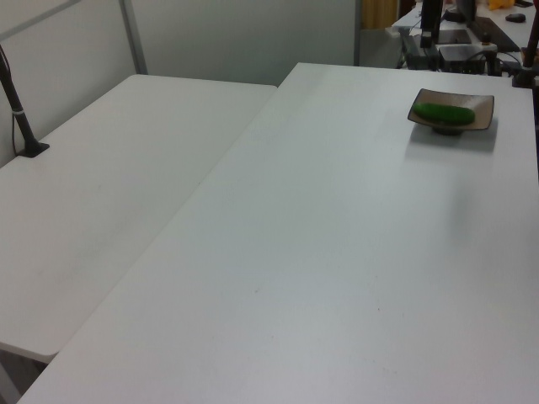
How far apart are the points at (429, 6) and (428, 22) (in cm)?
13.2
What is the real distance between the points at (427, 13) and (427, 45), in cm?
7.0
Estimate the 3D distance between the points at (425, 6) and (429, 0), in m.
0.012
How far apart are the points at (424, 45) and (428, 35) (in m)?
0.021
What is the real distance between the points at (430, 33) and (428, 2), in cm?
6.9
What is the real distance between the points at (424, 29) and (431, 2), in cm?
5.7
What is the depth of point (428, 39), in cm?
103.3
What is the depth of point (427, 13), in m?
0.990
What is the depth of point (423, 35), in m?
1.032
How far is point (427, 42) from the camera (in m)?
1.037
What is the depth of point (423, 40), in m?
1.037
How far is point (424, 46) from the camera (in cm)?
105.1
